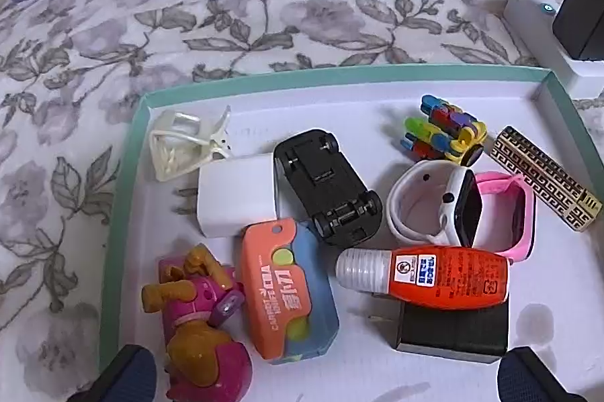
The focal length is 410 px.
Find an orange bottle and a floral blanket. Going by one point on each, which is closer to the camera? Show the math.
Orange bottle: at (437, 276), depth ~ 16.6 cm
Floral blanket: at (0, 307), depth ~ 21.2 cm
Comparison: 16.6 < 21.2
Answer: orange bottle
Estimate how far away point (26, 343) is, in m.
0.202
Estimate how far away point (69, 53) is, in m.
0.313
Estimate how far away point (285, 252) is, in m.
0.202
